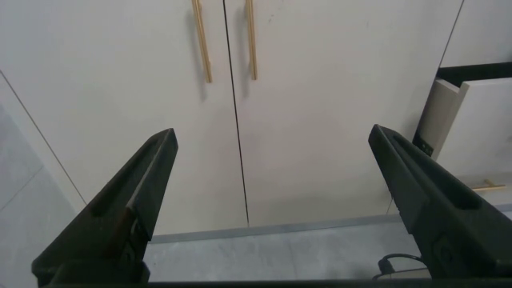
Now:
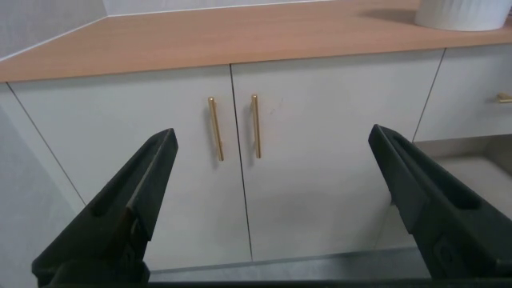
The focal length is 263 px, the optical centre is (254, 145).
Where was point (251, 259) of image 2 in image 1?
[248, 225]
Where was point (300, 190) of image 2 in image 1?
[304, 133]
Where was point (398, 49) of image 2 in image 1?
out of view
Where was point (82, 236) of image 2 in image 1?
on the gripper
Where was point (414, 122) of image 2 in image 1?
[440, 40]
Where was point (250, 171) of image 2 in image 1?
[244, 105]
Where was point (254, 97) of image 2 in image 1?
out of view
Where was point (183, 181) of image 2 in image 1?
[166, 116]
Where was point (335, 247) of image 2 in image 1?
[343, 211]
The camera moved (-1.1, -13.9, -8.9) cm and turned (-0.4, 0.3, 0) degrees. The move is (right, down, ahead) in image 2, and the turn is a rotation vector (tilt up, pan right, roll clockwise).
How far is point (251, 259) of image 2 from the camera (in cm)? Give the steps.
In image 1: (248, 225)
Lens distortion: small
Corrected for the turn = (248, 225) rotated by (0.4, -0.3, 0) degrees = (247, 223)
Disparity in y = 223 - 259 = -36 px
Pixels from centre = 223 - 145 = 78 px
Depth = (focal length * move down - pixels from centre * move ahead) / disparity = (263 * (-13.9) - 78 * (-8.9)) / (-36) = (-3655.7 - (-694.2)) / (-36) = -2961.5 / (-36) = 82.3 cm
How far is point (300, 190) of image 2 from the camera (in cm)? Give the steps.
In image 1: (304, 133)
Lens distortion: small
Corrected for the turn = (304, 133) rotated by (0.4, -0.3, 0) degrees = (303, 131)
Disparity in y = 131 - 190 = -59 px
Pixels from centre = 131 - 145 = -14 px
Depth = (focal length * move down - pixels from centre * move ahead) / disparity = (263 * (-13.9) - (-14) * (-8.9)) / (-59) = (-3655.7 - 124.6) / (-59) = -3780.3 / (-59) = 64.1 cm
